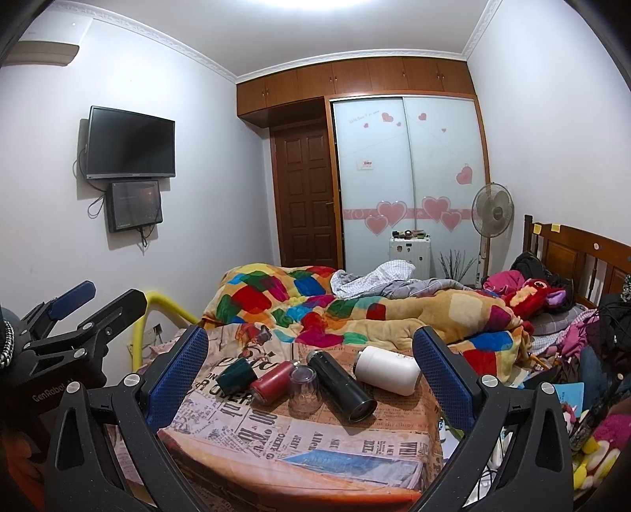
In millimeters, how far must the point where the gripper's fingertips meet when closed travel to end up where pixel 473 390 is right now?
89

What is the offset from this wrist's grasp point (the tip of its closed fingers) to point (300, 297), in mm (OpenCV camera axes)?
(-37, 148, 1070)

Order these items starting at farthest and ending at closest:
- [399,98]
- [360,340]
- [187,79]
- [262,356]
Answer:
1. [399,98]
2. [187,79]
3. [360,340]
4. [262,356]

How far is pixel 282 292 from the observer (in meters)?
1.18

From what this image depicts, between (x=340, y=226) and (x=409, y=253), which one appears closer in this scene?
(x=409, y=253)

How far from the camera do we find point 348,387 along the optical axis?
0.42 m

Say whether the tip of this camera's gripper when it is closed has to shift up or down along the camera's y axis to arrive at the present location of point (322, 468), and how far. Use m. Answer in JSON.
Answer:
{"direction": "down", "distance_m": 0.312}

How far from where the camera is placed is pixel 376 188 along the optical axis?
2.17 m

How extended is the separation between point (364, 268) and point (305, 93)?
190.3 cm

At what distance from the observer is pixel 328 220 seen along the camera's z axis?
2.95m

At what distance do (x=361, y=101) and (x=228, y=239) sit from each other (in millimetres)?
1903

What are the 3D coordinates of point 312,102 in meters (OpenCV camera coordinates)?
(0.047, -1.634, 2.152)

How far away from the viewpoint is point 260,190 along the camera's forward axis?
2.93 m

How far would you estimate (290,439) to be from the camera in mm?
365

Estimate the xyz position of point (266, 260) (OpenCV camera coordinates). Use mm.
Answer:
(-529, -5, 3111)

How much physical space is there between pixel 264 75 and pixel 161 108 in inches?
52.75

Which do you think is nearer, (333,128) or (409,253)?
(409,253)

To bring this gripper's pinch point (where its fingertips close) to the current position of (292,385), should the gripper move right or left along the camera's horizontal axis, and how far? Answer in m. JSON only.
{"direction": "left", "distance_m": 0.031}

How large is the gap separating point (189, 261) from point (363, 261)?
5.243 ft

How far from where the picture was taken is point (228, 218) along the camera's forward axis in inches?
89.90

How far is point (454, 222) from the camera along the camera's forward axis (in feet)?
6.52

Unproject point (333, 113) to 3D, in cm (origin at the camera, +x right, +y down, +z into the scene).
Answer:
(25.5, -145.0, 208.8)

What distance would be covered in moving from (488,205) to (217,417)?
1981mm

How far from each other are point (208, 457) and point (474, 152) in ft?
8.78

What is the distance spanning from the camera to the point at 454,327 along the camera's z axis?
2.265 feet

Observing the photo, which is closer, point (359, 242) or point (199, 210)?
point (199, 210)

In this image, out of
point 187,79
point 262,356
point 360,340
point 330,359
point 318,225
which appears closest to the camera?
point 330,359
